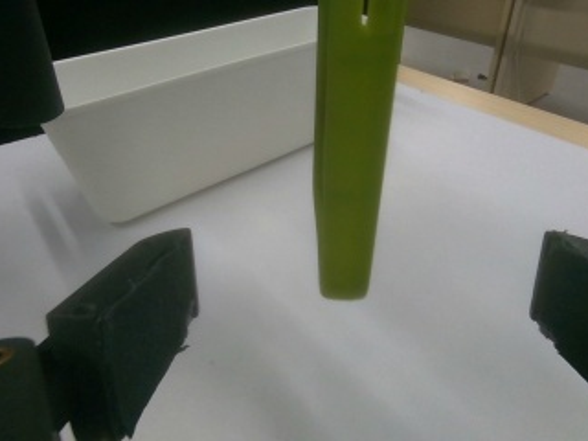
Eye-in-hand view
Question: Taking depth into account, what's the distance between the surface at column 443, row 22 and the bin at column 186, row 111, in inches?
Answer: 71.4 inches.

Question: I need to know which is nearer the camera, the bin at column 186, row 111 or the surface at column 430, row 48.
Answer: The bin at column 186, row 111.

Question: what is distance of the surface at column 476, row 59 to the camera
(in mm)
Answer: 2221 millimeters.

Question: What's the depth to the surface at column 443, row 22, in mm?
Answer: 1724 millimeters.

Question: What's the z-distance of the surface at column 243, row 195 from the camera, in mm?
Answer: 323 millimeters.

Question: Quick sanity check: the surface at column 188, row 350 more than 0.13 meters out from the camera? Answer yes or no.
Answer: Yes.

